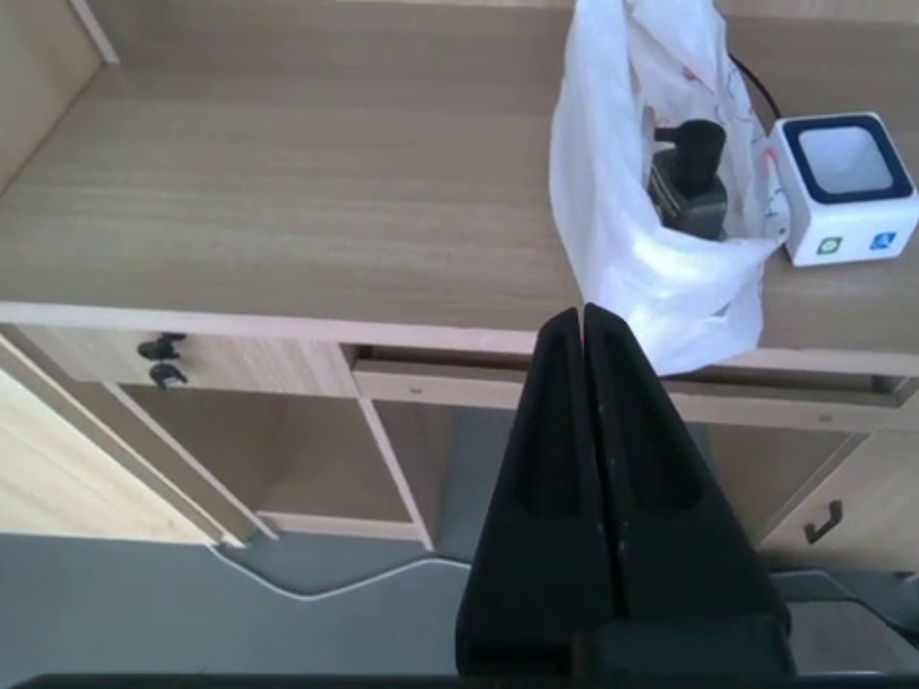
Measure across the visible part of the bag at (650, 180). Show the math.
Actual span ≈ 19.1 cm
Opposite edges: (551, 208), (769, 148)
Apparent span = √((769 − 551)² + (208 − 148)²) = 226 px
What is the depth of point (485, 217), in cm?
53.4
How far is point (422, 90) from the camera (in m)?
0.641
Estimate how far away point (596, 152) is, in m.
0.406
